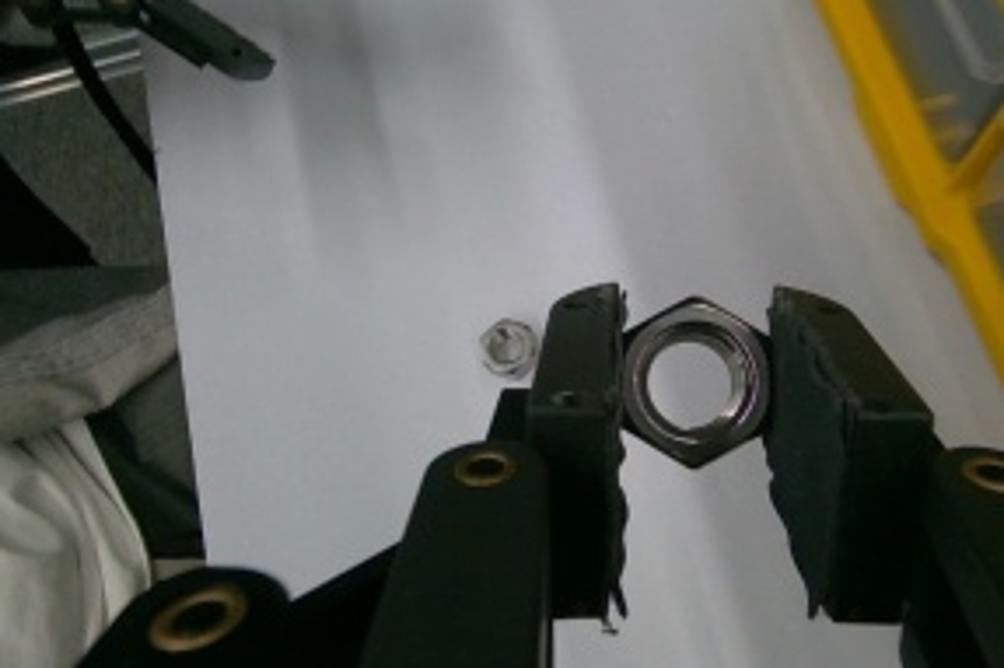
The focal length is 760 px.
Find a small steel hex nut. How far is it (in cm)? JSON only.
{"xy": [694, 323], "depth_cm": 9.5}
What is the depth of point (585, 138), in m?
0.347
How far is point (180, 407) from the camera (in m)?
0.395
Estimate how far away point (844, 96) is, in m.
0.346
